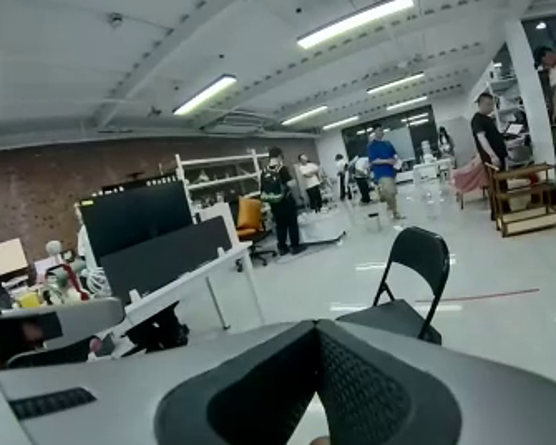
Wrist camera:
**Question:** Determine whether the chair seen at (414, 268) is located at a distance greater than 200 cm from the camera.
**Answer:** no

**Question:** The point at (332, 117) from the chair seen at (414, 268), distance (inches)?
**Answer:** My estimate is 193.4 in.

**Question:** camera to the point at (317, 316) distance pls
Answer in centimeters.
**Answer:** I'd estimate 203.3 cm.

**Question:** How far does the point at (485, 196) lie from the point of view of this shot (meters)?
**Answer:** The depth is 3.592 m.

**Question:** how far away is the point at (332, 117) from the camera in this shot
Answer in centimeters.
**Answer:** 516.7 cm from the camera.

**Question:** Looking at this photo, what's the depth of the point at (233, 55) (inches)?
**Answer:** Around 115.8 in.

